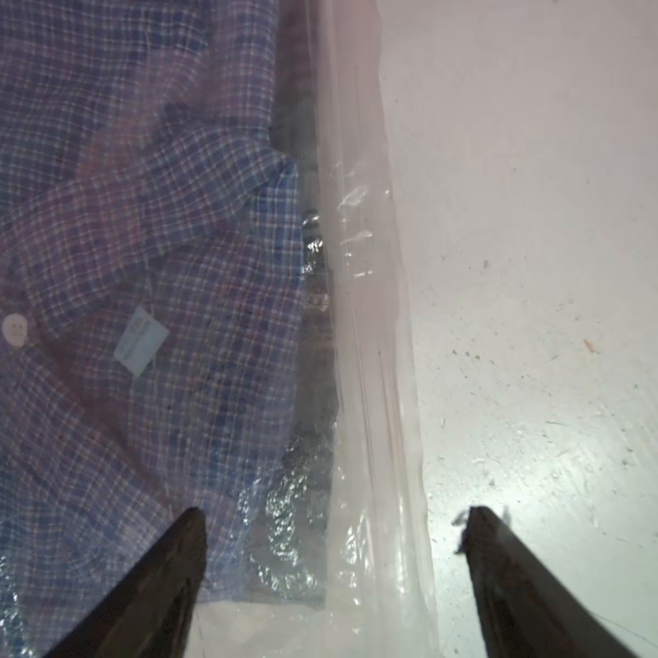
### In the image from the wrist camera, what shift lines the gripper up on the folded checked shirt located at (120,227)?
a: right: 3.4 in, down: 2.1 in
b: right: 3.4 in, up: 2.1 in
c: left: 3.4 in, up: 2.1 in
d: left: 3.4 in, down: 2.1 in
c: left: 3.4 in, up: 2.1 in

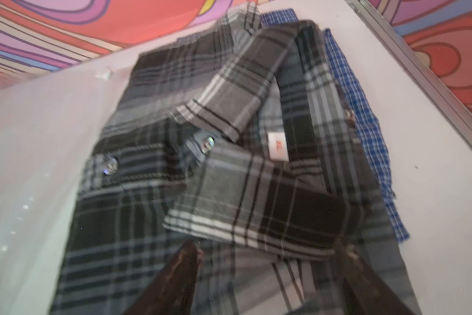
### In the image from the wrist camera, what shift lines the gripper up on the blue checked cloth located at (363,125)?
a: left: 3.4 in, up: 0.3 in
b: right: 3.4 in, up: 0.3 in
b: right: 3.4 in, up: 0.3 in

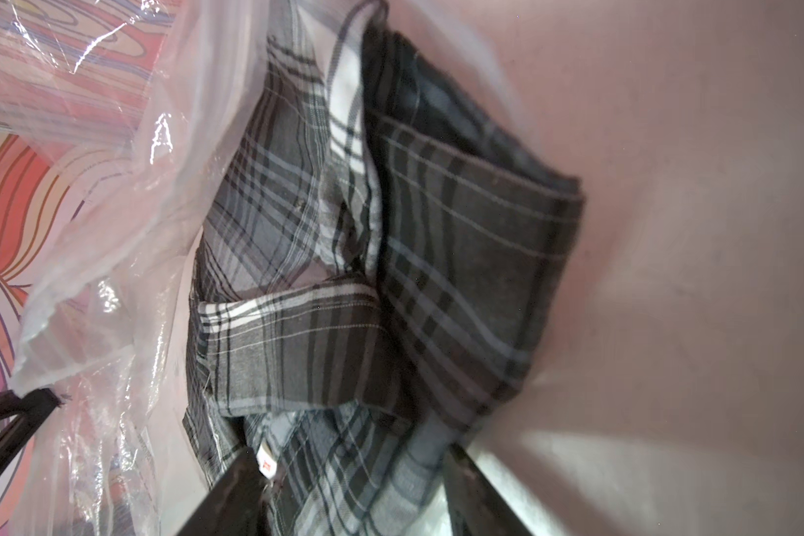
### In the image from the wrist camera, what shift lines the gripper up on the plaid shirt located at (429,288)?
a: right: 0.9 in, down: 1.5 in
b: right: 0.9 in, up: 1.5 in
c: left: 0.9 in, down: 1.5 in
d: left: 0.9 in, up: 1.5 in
b: right: 0.9 in, up: 1.5 in

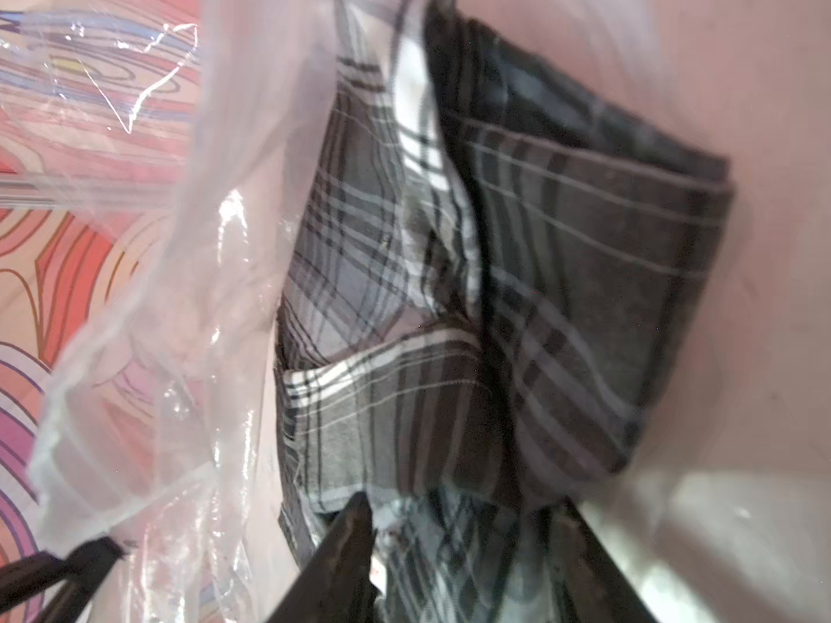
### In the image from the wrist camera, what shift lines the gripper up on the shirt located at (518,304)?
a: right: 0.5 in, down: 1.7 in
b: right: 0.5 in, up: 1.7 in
b: right: 0.5 in, up: 1.7 in

